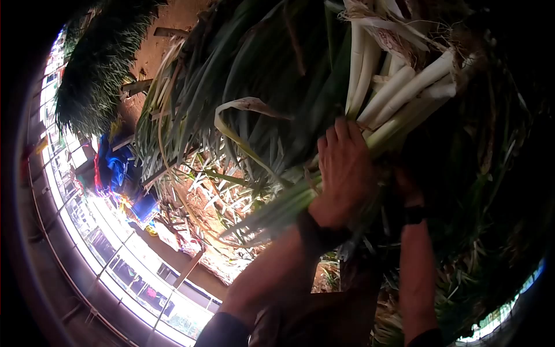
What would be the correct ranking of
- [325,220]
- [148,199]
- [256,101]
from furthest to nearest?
1. [148,199]
2. [256,101]
3. [325,220]

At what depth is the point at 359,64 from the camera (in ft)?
0.79

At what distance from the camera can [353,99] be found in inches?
11.24

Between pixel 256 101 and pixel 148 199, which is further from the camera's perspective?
pixel 148 199

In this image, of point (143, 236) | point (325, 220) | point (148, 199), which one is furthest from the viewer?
point (143, 236)

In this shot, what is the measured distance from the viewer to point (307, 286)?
0.40m

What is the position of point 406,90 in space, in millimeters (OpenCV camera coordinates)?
(165, -122, 190)

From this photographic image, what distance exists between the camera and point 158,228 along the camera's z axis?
133.0cm

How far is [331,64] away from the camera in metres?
0.28

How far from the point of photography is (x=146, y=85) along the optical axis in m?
0.56

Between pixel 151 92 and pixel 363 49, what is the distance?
0.90m

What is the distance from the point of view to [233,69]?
268mm

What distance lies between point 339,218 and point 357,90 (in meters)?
0.22

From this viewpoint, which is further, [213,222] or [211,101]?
[213,222]

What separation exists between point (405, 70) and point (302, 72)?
0.659ft

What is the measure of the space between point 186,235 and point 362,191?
1.95 m

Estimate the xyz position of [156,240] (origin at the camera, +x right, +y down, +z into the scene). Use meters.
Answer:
(-1.658, 0.798, 1.635)

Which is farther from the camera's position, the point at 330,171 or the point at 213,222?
the point at 213,222

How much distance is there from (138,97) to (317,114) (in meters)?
1.44

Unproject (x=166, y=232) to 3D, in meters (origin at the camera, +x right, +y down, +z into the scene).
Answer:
(-1.157, 0.529, 1.310)

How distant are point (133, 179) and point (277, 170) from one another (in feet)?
5.36

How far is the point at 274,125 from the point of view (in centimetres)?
41.9

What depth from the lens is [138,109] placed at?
970 mm
